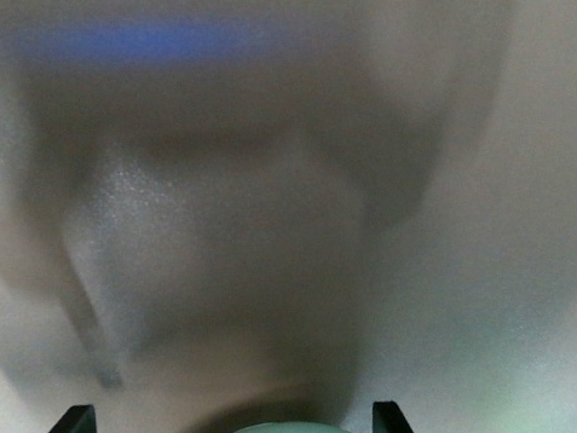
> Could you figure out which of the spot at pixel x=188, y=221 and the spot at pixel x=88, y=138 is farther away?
Looks like the spot at pixel x=188, y=221.
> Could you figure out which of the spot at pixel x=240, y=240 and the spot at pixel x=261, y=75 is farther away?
Looks like the spot at pixel x=240, y=240.
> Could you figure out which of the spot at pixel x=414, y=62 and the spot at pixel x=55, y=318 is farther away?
Looks like the spot at pixel x=55, y=318.
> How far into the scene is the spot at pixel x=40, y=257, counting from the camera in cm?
12.7 centimetres from the camera.
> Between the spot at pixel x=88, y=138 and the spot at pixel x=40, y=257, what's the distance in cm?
My estimate is 4.1 centimetres.
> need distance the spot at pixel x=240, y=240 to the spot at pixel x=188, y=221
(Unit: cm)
~1.7 centimetres
